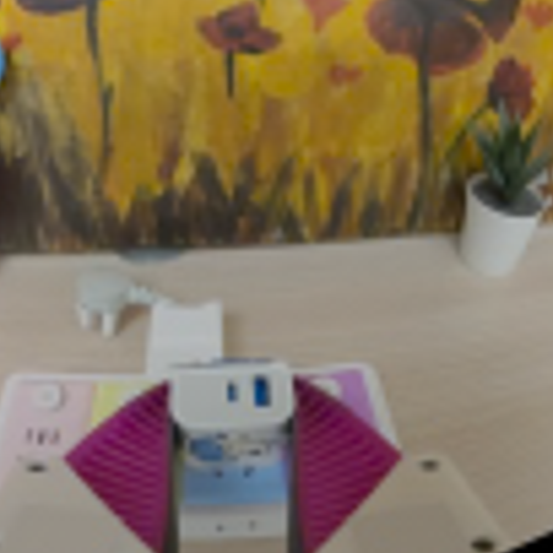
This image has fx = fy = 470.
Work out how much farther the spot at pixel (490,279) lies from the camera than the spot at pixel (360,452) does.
by 20.2 cm
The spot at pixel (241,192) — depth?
Approximately 31.4 cm.
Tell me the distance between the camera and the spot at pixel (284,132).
Roughly 29.5 cm from the viewpoint.
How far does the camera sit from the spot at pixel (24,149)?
I'd estimate 28.1 cm.
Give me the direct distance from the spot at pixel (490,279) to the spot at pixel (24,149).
approx 34.0 cm
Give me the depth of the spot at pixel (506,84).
29.2 cm.
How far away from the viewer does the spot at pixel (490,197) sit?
About 31.1 cm from the camera.
